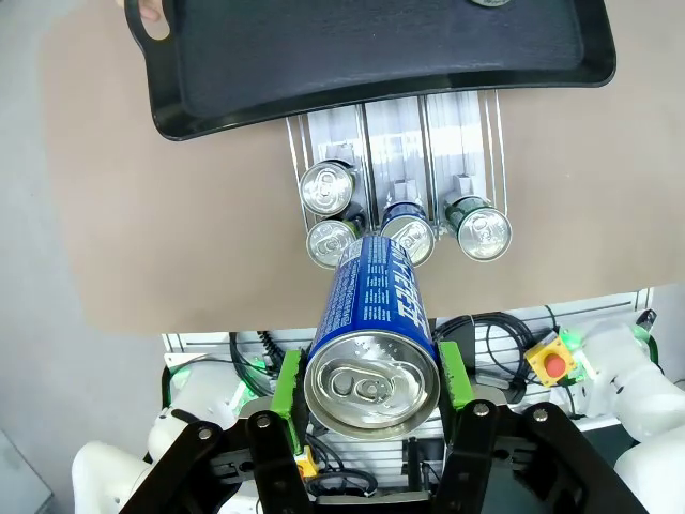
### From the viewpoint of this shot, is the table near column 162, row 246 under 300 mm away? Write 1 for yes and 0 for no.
0

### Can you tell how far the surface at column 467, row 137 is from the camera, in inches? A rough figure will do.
17 in.

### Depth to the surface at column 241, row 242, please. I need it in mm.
535 mm.

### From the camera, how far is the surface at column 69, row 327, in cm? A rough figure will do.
180 cm.

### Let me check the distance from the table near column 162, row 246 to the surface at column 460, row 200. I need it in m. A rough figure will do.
0.44 m.

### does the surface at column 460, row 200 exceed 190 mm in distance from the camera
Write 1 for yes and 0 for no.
1

